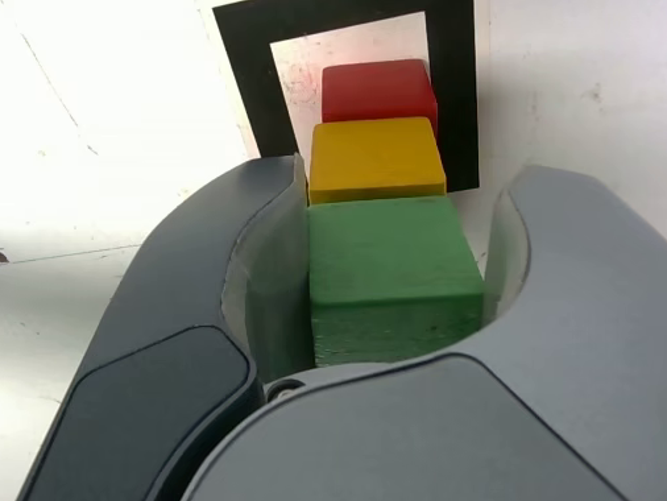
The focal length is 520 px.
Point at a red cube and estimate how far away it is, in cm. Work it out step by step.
Position in the image: (384, 88)
Endpoints: (322, 97), (434, 97)
Size in the image = 434 - 322 = 112 px
Actual size ~ 4.0 cm
Distance from the camera = focal length * actual size / size in the image = 520 * 4.0 / 112 = 18.6 cm
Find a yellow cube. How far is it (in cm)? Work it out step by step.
Position in the image: (386, 158)
Endpoints: (312, 164), (438, 154)
Size in the image = sqrt((438 - 312)**2 + (164 - 154)**2) = 126 px
Actual size ~ 3.9 cm
Distance from the camera = focal length * actual size / size in the image = 520 * 3.9 / 126 = 16.1 cm
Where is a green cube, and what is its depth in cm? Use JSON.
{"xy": [396, 281], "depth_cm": 12.0}
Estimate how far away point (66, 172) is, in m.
0.249
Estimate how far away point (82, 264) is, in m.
0.289
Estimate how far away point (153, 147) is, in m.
0.239
